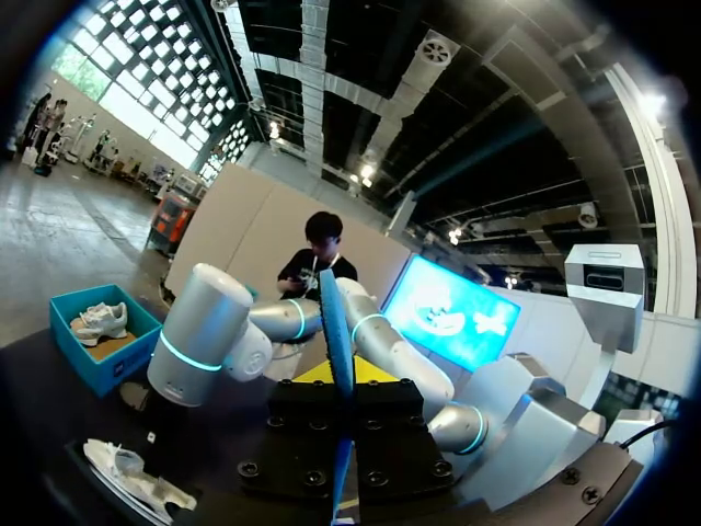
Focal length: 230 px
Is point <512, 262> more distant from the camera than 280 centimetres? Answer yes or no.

Yes.

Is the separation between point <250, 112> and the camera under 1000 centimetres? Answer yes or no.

Yes.

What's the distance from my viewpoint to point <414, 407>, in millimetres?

75

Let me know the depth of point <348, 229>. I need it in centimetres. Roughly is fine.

216

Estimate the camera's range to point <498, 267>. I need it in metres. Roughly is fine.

6.43

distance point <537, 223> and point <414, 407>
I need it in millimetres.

6073

